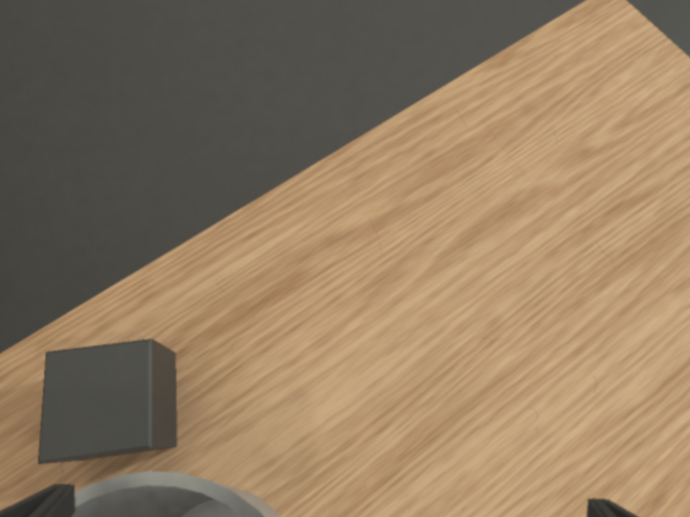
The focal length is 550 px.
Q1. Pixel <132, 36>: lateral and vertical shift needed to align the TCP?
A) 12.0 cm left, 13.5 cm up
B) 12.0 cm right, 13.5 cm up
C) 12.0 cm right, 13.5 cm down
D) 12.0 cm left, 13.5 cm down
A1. A

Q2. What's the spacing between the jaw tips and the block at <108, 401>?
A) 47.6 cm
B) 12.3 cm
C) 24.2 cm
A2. B

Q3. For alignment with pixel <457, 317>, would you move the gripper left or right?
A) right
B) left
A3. A

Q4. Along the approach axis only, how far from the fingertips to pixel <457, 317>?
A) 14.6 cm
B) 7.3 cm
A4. A

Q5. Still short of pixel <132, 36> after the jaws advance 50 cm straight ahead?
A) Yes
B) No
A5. B

